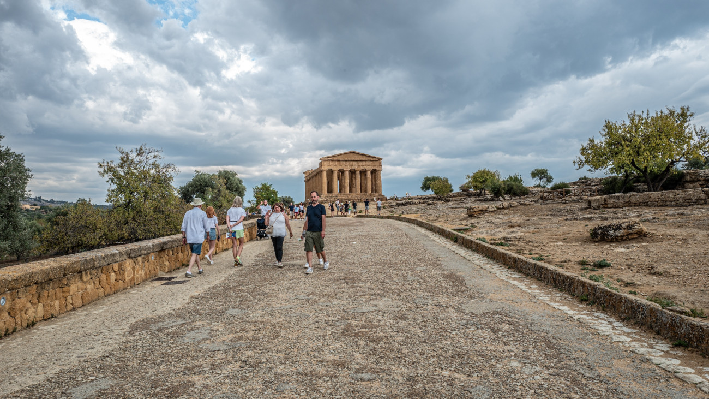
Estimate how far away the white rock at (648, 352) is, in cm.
365.4
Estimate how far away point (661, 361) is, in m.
3.445
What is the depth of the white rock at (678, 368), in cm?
327.1
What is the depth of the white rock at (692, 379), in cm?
306.4
